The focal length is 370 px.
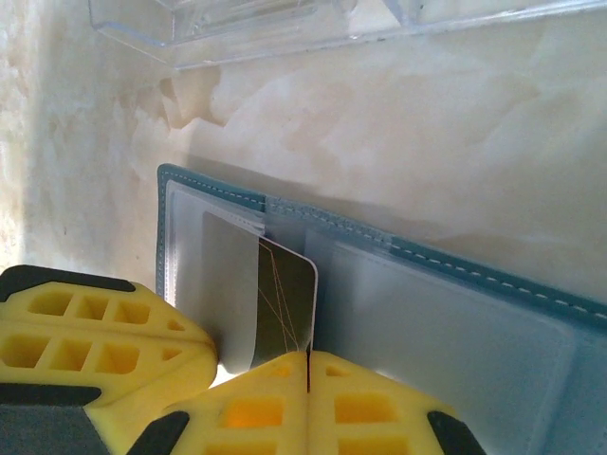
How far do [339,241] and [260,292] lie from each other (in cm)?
3.2

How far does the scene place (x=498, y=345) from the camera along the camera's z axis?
3.11 inches

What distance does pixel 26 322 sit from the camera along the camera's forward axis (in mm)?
106

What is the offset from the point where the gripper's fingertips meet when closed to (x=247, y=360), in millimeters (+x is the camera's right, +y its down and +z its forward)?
(-20, 8, 32)

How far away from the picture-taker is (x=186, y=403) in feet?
0.22

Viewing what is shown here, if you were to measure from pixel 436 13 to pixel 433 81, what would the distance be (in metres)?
0.01

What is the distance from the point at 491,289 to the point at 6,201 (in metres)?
0.38

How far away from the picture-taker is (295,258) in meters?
0.10

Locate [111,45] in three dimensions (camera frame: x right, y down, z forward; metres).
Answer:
(-0.092, -0.089, 0.177)

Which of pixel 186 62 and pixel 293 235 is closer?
pixel 293 235

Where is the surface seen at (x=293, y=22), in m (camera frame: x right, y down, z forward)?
(-0.003, -0.060, 0.107)

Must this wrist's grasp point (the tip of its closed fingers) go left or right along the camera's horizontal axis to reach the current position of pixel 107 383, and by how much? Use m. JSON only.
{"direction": "left", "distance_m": 0.053}

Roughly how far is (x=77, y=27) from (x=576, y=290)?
24.8cm

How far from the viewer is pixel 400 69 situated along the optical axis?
0.09 meters

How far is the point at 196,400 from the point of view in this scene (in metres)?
0.07

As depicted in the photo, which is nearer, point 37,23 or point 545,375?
point 545,375

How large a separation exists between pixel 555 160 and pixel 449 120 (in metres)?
0.02

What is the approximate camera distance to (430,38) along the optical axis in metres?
0.08

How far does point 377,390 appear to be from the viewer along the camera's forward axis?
2.80 inches

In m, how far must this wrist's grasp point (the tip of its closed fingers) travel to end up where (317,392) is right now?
0.02

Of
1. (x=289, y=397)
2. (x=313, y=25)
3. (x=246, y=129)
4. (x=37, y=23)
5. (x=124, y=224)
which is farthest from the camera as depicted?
(x=37, y=23)

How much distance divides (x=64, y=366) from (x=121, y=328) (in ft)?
0.06

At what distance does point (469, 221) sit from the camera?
3.21 inches

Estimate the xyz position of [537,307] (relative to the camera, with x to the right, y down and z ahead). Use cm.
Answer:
(4.7, 1.5, 7.4)

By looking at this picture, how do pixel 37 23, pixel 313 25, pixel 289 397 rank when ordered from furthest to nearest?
1. pixel 37 23
2. pixel 313 25
3. pixel 289 397

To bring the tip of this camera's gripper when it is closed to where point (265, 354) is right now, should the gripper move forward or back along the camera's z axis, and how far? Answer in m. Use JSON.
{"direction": "forward", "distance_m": 0.024}

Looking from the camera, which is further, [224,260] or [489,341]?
[224,260]
